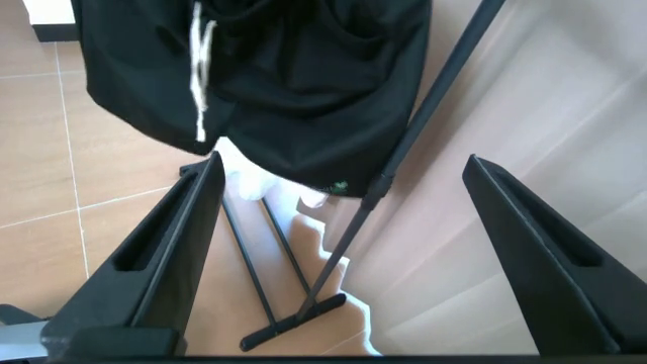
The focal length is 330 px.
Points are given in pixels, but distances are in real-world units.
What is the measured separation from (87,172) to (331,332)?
1122 mm

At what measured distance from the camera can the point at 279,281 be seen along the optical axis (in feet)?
4.079

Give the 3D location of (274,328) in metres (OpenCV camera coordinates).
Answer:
(-0.159, 0.505, 1.124)

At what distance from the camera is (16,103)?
1377 millimetres

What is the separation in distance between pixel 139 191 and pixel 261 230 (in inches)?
19.70

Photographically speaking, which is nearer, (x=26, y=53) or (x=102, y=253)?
(x=102, y=253)

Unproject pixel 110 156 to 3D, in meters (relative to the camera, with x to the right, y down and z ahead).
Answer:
(-0.865, -0.107, 1.333)

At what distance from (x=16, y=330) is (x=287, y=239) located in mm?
833

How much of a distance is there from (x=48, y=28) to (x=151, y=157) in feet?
3.249

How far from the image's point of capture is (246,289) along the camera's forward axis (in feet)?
3.926

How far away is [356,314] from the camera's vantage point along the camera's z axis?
1235 mm

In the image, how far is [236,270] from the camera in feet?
4.025

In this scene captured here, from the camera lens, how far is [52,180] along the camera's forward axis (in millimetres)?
1212

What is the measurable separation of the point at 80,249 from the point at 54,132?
0.574m

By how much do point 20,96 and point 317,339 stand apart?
1618 millimetres

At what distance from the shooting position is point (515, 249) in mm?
123

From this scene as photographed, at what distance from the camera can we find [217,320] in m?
1.118

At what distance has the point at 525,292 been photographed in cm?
11.7

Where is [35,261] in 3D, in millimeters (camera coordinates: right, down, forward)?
(-917, 255, 1037)
